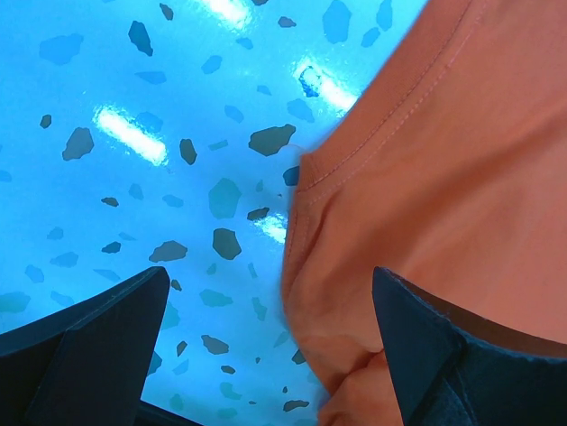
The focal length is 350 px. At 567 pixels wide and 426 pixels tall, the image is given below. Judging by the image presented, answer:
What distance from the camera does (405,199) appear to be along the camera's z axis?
0.701 feet

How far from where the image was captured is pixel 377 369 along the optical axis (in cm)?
23.5

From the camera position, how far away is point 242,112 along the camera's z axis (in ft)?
0.612

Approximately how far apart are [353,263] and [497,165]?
10.7cm

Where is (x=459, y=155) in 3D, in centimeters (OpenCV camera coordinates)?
(10.6, -3.4, 20.9)

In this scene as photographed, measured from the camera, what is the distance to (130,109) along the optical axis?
0.180 meters

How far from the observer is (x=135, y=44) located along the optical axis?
0.561ft

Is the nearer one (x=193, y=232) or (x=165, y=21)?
(x=165, y=21)

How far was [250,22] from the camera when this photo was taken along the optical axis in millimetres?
174

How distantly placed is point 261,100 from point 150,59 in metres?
0.058

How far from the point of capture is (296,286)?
219 millimetres

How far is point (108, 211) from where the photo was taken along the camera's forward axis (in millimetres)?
195

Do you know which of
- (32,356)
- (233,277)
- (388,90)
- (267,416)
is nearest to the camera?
(32,356)

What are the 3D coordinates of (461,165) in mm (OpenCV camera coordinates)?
(108, -29, 211)

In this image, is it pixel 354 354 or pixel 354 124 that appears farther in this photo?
pixel 354 354

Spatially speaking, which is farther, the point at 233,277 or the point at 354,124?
the point at 233,277

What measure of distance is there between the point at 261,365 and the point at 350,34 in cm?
21.2

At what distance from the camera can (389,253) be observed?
0.731 ft

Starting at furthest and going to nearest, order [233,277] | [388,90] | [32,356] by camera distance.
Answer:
1. [233,277]
2. [388,90]
3. [32,356]

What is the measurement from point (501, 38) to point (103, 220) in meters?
0.242

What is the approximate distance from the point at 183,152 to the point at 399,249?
0.144 metres

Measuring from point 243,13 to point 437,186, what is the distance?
14.6 cm

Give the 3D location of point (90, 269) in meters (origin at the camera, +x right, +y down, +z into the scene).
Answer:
(-0.112, 0.033, 0.204)
